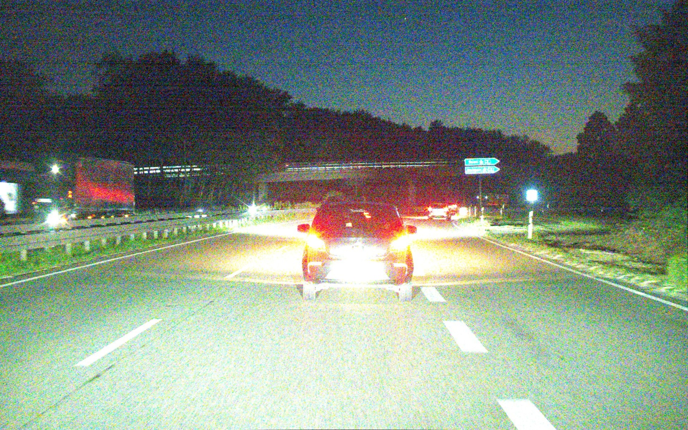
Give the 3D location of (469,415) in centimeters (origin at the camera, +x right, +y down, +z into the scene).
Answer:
(92, 145, 880)

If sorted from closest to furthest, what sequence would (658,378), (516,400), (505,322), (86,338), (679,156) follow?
1. (516,400)
2. (658,378)
3. (86,338)
4. (505,322)
5. (679,156)

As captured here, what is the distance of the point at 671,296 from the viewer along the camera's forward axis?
19.5 m

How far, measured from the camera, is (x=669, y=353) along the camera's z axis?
12393 millimetres

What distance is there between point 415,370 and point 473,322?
4.35 meters

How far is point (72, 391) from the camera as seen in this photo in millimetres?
9571

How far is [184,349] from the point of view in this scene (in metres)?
12.2

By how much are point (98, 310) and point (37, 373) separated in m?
5.75

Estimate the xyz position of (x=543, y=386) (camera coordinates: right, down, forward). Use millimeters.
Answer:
(1671, 1444, 10177)

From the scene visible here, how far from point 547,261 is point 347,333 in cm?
1678

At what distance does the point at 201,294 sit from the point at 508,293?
4958 mm

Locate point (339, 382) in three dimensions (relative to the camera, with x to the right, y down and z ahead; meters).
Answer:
(-0.02, 1.43, 10.24)

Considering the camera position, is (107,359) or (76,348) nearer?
(107,359)

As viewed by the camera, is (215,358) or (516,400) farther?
(215,358)

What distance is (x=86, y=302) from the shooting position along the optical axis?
17523 mm

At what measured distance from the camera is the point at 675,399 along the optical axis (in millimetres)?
9480

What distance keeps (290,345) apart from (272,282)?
30.7 feet

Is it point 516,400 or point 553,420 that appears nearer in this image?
point 553,420

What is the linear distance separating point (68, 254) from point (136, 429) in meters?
21.0

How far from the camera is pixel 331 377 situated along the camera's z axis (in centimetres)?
1052

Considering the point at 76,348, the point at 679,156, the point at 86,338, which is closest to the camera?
the point at 76,348

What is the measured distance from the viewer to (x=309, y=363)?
1132 centimetres

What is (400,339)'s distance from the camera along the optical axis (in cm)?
1347
